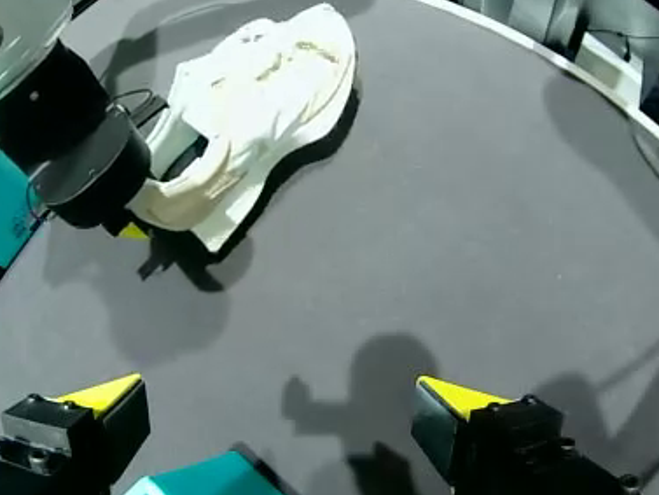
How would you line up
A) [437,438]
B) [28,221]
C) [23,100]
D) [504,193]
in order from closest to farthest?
[437,438]
[23,100]
[504,193]
[28,221]

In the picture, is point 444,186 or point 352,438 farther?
point 444,186

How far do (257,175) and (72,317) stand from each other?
0.873 feet

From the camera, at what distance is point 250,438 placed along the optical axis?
0.922ft

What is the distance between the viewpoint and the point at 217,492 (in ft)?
0.626

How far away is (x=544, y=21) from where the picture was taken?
62.3 centimetres

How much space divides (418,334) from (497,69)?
1.195 feet

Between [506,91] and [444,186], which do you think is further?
[506,91]

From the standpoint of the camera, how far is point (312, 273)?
1.095 ft

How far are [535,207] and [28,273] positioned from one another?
61.2 cm

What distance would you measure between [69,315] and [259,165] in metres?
0.278

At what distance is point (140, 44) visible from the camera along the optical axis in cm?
53.7

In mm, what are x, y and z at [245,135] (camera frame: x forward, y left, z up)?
(296, 69, 94)

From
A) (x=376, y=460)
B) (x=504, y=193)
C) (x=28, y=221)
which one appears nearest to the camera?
(x=376, y=460)

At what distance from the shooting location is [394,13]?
0.483m

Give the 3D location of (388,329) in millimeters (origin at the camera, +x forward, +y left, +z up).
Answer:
(307, -51, -69)

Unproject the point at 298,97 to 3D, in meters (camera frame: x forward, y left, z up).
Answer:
(0.325, 0.028, 0.140)

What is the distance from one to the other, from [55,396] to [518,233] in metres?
0.519

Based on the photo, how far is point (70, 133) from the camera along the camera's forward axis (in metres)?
0.162

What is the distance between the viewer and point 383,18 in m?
0.478

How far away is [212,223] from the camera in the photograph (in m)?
0.319

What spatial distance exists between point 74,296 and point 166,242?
0.448 ft

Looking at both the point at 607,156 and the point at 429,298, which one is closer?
the point at 429,298
